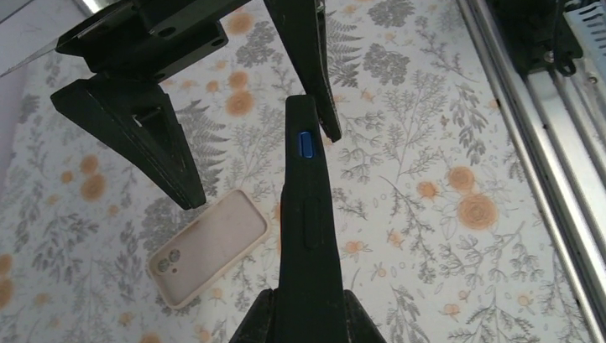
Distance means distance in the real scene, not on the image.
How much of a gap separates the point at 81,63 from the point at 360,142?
1.622ft

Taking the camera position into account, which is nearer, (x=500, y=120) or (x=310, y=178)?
(x=310, y=178)

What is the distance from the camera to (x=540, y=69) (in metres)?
0.428

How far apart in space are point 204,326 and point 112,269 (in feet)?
0.490

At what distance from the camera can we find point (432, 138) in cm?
43.1

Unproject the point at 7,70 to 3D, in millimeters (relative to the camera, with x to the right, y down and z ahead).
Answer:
(-79, -27, 96)

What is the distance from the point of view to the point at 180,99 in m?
0.535

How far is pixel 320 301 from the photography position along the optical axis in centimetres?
6.6

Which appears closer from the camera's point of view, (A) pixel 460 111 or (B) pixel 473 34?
(A) pixel 460 111

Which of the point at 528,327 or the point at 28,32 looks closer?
the point at 28,32

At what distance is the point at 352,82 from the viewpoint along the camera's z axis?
484mm

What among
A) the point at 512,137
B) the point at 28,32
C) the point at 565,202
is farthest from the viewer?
the point at 512,137

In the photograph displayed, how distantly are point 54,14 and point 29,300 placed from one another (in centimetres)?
51.7

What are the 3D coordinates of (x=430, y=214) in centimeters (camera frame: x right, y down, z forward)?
(14.0, 4.7, 39.9)

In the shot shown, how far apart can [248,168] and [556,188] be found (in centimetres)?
34.8

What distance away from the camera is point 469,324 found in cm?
35.1

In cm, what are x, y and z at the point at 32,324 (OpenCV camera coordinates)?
(-34.3, 19.3, 44.8)

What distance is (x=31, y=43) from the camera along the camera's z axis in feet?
0.304

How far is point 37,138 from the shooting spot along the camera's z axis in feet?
1.857

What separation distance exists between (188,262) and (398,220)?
25.3 centimetres

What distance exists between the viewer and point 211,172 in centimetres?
47.7

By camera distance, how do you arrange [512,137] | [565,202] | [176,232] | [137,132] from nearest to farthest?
[137,132] → [565,202] → [512,137] → [176,232]

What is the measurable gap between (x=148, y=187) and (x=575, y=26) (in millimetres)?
578
